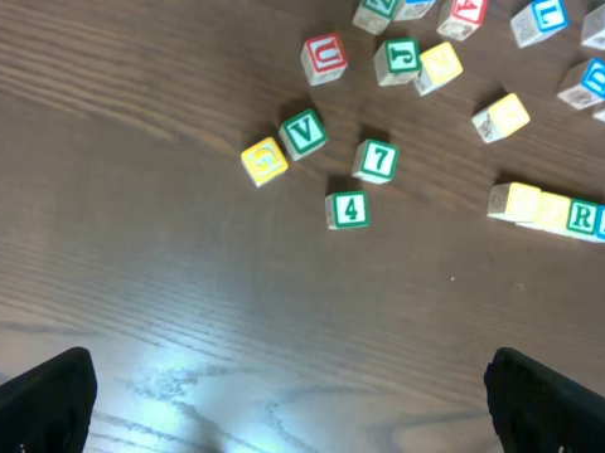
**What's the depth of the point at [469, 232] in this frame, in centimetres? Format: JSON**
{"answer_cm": 39.7}

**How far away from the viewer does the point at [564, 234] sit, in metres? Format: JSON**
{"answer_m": 0.405}

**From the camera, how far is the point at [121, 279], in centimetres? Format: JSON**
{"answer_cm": 35.3}

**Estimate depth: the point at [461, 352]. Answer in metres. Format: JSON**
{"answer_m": 0.395}

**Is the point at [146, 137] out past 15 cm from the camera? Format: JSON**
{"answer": true}

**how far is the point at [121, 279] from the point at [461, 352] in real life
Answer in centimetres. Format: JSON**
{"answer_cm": 32.2}

